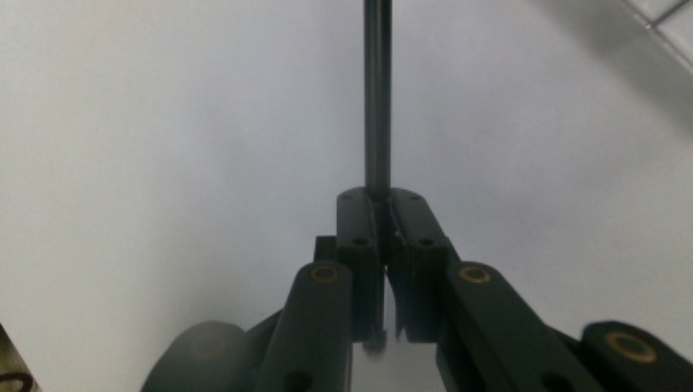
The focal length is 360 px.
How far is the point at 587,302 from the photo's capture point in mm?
126

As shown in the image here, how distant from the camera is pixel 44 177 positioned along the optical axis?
6.57 inches

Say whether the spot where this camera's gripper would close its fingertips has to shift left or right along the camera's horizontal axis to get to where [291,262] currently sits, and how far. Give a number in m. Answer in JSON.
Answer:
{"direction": "left", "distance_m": 0.031}

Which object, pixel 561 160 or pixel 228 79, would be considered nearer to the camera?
pixel 561 160

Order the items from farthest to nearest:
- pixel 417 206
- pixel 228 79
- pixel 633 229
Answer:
1. pixel 228 79
2. pixel 633 229
3. pixel 417 206

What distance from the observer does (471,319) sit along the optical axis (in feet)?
0.190

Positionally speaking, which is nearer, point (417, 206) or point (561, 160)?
point (417, 206)

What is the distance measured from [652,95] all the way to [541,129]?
39mm

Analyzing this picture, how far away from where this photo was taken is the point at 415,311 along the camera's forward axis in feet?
0.249

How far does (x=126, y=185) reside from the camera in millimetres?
159

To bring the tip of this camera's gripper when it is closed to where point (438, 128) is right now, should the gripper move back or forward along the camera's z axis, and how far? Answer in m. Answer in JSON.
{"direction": "forward", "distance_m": 0.026}

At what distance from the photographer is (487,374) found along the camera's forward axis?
0.051 m

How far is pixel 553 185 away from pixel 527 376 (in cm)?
10.3

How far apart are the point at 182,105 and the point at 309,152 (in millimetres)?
63

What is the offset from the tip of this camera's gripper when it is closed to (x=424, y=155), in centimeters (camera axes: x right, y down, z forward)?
(2.2, -2.2, 2.6)

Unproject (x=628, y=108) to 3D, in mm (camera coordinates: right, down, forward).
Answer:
(103, -31, 128)

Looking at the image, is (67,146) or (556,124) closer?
(556,124)

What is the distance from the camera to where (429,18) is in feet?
0.465

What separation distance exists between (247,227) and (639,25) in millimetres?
168

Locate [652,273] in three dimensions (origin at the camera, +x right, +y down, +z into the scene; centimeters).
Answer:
(10.7, 2.8, 12.3)

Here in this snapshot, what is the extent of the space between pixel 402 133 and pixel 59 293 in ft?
0.559

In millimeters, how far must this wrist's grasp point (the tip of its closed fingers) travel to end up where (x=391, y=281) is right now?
29

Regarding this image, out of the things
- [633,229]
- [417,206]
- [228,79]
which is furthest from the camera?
[228,79]

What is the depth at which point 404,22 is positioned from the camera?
143 mm

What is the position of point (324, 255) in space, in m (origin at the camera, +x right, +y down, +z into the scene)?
(-0.005, 0.015, 0.087)

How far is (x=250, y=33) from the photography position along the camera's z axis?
0.505 feet
